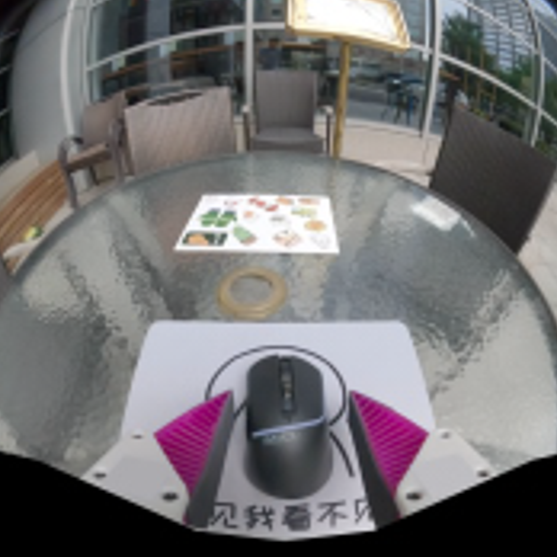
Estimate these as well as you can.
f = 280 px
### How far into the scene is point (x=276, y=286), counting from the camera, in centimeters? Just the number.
30.7

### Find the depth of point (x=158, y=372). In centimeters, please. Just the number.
22.9

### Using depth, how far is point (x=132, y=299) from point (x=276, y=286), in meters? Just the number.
0.170

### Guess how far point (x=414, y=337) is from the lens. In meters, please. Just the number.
0.256

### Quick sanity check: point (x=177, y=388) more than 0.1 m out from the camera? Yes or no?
yes

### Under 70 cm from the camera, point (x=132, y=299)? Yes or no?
yes

